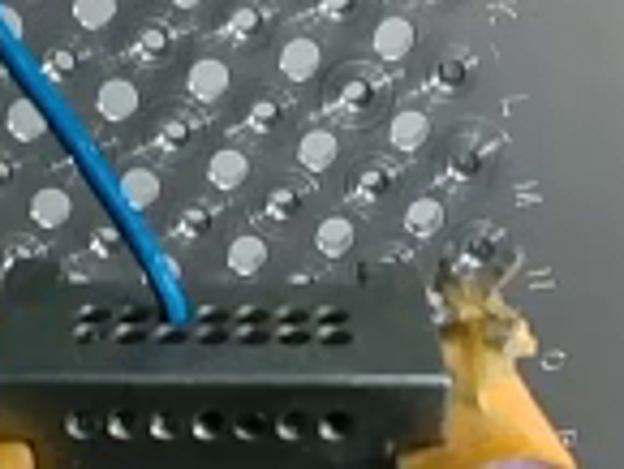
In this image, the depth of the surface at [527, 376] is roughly 30 cm.
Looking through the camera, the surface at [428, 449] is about 12 cm away.
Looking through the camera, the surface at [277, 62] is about 28 cm away.
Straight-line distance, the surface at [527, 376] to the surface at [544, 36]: 8 cm.
